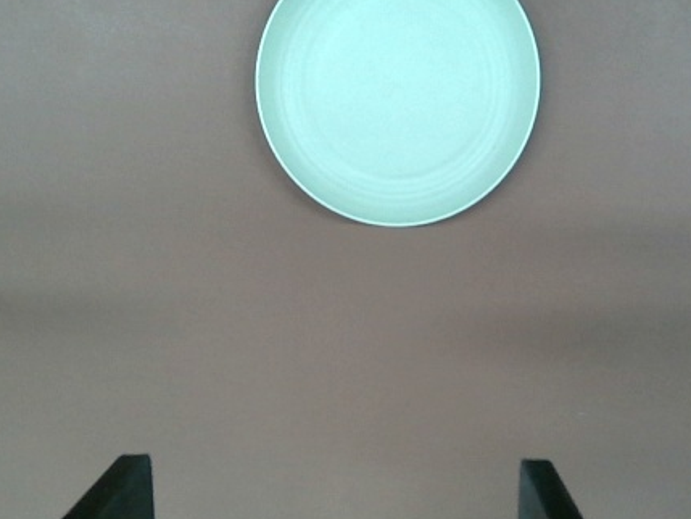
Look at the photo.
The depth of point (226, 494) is 62.7 centimetres.
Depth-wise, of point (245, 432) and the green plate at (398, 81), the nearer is the green plate at (398, 81).
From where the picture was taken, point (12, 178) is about 55.8 centimetres away.
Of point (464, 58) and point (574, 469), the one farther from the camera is point (574, 469).
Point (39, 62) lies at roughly 53.0 centimetres from the camera.
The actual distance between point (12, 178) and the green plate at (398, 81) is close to 34.7 centimetres.
